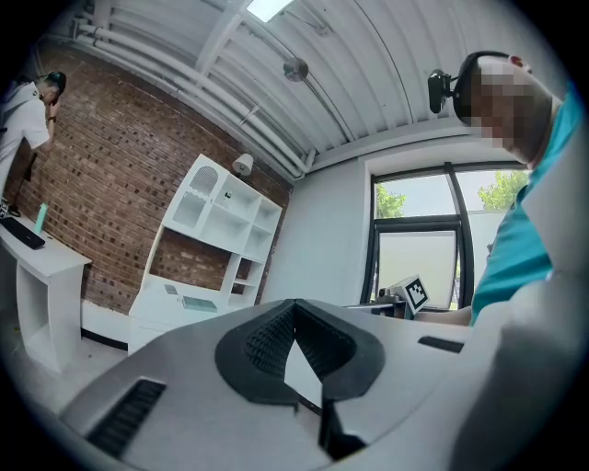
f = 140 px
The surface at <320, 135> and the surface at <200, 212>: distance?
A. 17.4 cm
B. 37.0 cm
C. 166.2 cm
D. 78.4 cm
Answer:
C
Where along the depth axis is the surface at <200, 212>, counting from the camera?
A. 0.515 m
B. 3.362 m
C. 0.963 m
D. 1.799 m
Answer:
C
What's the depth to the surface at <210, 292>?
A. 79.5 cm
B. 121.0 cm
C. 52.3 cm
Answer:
B
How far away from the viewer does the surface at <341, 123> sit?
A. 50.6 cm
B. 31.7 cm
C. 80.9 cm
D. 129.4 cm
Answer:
D
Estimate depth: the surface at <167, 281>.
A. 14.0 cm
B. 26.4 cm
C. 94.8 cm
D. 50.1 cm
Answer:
C
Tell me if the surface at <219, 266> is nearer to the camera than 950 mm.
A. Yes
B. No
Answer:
B
